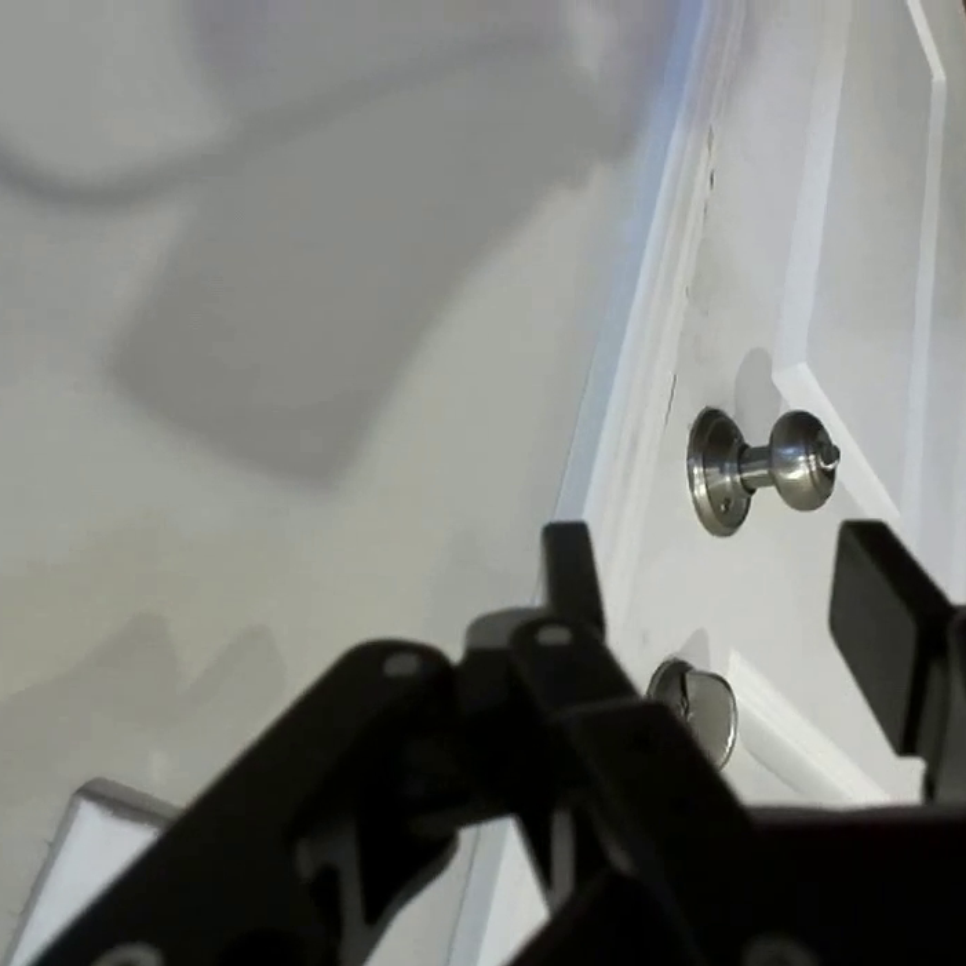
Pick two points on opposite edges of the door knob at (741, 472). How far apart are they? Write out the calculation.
True size: about 7.5 cm
Edges: (688, 471), (834, 475)
Apparent size = sqrt((834 - 688)^2 + (475 - 471)^2) = 146 px
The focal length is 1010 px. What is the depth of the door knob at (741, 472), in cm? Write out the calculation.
Distance = focal length * true size / apparent size = 1010 * 7.5 / 146 = 51.9 cm
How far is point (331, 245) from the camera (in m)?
0.328
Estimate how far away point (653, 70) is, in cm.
52.9
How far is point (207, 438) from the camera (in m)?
0.283
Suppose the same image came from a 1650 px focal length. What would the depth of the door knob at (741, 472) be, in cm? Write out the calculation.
Distance = focal length * true size / apparent size = 1650 * 7.5 / 146 = 84.8 cm
